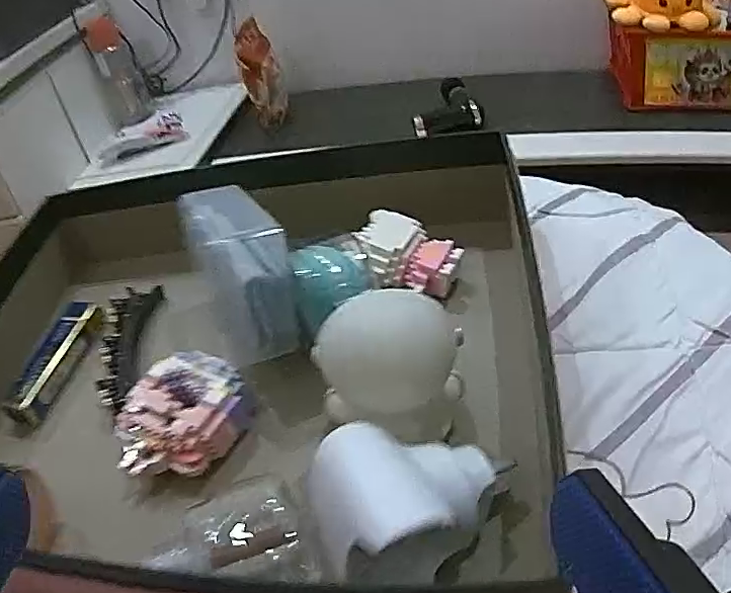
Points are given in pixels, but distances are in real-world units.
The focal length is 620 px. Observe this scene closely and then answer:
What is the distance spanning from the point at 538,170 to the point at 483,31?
0.409 m

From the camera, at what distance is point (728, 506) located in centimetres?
19.3

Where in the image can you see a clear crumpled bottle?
[243,531]

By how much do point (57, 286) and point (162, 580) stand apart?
0.256 m

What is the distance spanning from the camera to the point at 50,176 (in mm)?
1120

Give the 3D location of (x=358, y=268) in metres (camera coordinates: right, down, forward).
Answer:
(-0.003, -0.011, 0.256)

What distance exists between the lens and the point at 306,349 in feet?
0.958

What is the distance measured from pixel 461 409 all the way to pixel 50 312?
0.829 ft

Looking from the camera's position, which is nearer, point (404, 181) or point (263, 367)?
point (263, 367)

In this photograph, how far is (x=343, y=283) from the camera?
252 mm

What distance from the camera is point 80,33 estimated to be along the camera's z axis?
1.193 m

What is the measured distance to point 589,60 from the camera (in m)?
1.204

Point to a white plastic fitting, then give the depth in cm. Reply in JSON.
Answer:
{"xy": [400, 501], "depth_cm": 16.7}

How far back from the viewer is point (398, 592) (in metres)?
0.146

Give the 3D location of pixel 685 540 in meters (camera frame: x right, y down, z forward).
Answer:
(0.116, 0.085, 0.189)

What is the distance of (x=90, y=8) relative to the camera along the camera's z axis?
1.213 m

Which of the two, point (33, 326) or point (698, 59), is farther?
point (698, 59)

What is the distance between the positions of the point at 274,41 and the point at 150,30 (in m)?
0.300
